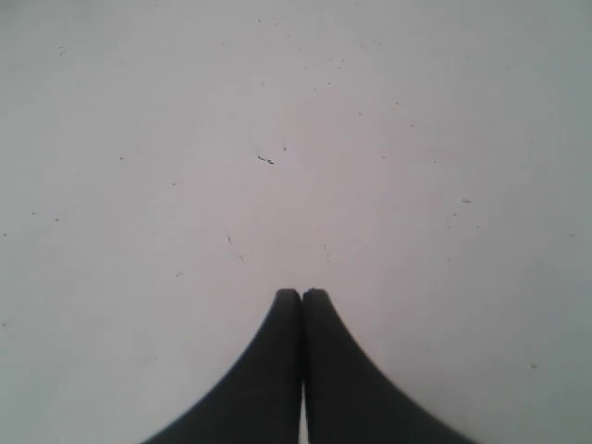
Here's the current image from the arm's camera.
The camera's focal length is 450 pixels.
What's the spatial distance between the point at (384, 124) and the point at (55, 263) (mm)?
236
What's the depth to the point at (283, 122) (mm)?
344
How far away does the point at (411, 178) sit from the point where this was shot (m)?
0.298
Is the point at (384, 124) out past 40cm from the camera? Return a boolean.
false
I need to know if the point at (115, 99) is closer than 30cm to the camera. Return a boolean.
false
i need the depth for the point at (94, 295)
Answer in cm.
25.7
